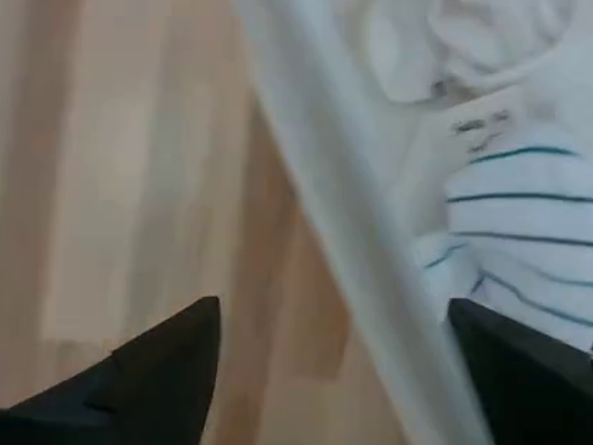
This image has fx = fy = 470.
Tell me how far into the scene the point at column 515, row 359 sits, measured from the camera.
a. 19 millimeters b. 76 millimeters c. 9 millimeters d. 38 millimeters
b. 76 millimeters
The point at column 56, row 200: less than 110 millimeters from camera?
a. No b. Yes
a. No
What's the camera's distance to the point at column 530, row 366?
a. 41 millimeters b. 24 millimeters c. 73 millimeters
c. 73 millimeters
